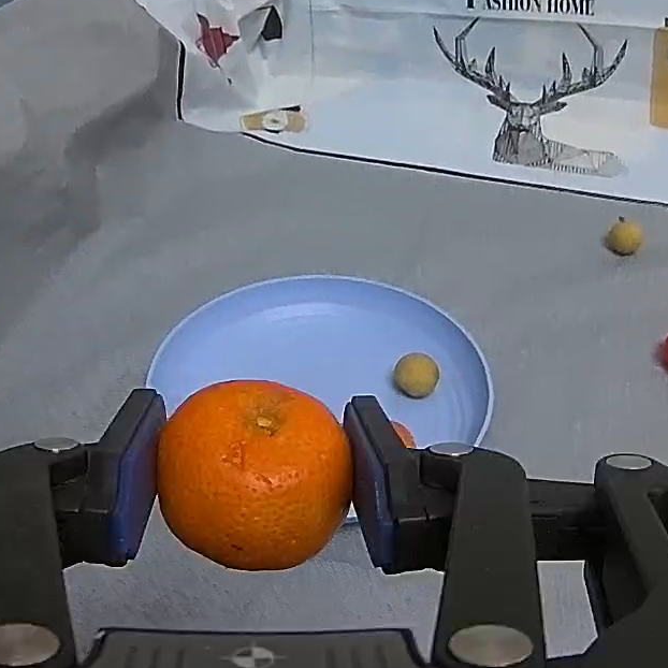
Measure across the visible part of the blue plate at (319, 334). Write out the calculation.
True span ≈ 19.3 cm
Edges: (169, 333), (490, 376)
Span in the image = √((490 − 169)² + (376 − 333)²) = 324 px
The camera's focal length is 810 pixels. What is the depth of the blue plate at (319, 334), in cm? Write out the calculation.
Depth = focal length × true span / span in the image = 810 × 19.3 / 324 = 48.2 cm
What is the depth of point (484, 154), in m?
0.70
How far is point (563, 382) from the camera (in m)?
0.46
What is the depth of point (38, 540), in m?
0.07
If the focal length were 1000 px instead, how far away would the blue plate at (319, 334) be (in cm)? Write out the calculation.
Depth = focal length × true span / span in the image = 1000 × 19.3 / 324 = 59.6 cm
